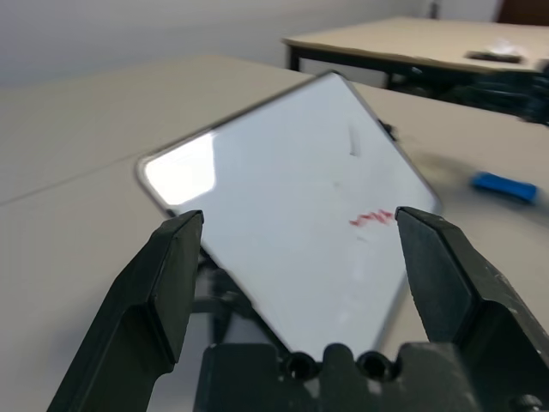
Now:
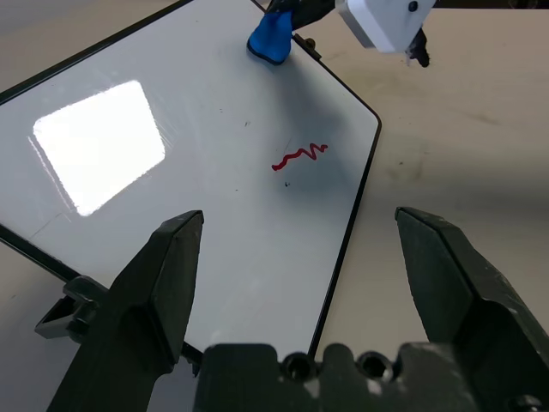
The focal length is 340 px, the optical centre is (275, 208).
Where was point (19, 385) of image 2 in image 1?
hidden
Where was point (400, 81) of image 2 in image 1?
[461, 170]
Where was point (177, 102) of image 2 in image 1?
[289, 158]
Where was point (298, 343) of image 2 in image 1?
hidden
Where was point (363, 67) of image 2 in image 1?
[428, 152]
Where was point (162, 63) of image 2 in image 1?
[282, 127]
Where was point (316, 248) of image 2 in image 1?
[374, 295]
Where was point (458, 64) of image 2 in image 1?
[517, 166]
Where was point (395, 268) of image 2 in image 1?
hidden
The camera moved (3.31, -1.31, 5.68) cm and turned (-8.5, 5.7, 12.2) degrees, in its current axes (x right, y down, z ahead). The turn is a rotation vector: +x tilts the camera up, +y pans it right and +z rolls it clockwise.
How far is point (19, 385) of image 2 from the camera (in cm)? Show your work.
Same point in image 1: hidden, so can't triangulate
Estimated depth ≈ 18.5 cm
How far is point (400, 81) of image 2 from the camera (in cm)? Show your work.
Same point in image 1: (461, 170)
Lens distortion: small
Without the rotation = (461, 170) rotated by (8.5, -5.7, -12.2) degrees = (408, 86)
Parallax in x = 408 - 400 = 8 px, too small to triangulate
Estimated depth ≈ 42.5 cm
